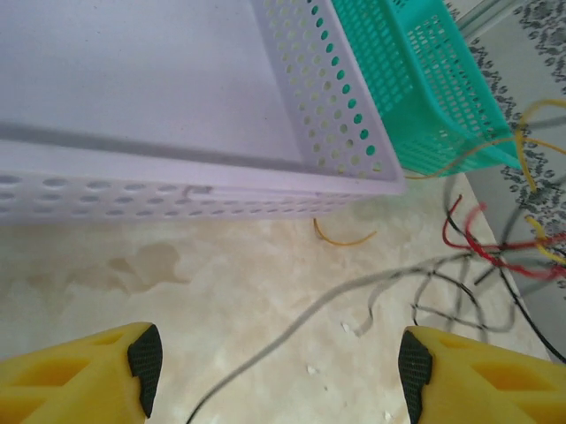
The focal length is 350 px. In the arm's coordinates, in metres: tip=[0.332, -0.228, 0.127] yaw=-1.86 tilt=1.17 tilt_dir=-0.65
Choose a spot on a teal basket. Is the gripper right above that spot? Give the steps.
Teal basket: pixel (421, 81)
Going straight down, the gripper lands at: (130, 382)
Gap right in the picture ≈ 0.155 m
Gap up in the picture ≈ 0.246 m
Picture right, in the arm's axes = (cos(yaw), sin(yaw)) = (cos(-1.86), sin(-1.86)) = (-0.285, -0.958)
Picture up, in the arm's axes = (-sin(yaw), cos(yaw)) = (0.958, -0.285)
Move = gap right * picture right + gap up * picture up = 0.155 * (-0.285, -0.958) + 0.246 * (0.958, -0.285) = (0.191, -0.219) m
Goal = tip + move = (0.332, -0.228) + (0.191, -0.219) = (0.523, -0.447) m
Distance to move = sqrt(0.191^2 + (-0.219)^2) = 0.291 m
Lined up (within 0.02 m)? 0.291 >= 0.02, so no
